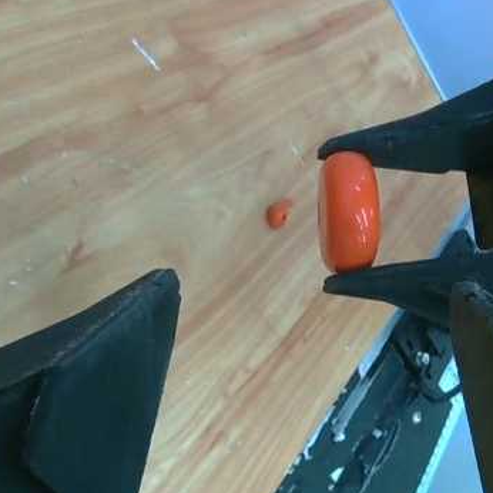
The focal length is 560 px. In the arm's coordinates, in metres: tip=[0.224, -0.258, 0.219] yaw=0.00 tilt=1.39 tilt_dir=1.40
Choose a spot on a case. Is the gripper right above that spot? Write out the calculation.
Case: at (348, 211)
Spot straight below the gripper: (38, 377)
Error right in the image ≈ 0.034 m
Error up in the image ≈ 0.041 m
Image right, in the arm's axes = (cos(yaw), sin(yaw)) = (cos(0.00), sin(0.00)) = (1.000, 0.000)
Image up, in the arm's axes = (-sin(yaw), cos(yaw)) = (0.000, 1.000)
Move = error right × image right + error up × image up = 0.034 × (1.000, 0.000) + 0.041 × (0.000, 1.000) = (0.034, 0.041) m
Target = tip + move = (0.224, -0.258) + (0.034, 0.041) = (0.258, -0.217) m
Length of the move = √(0.034² + 0.041²) = 0.053 m
Lined up (within 0.02 m)? 0.053 ≥ 0.02, so no
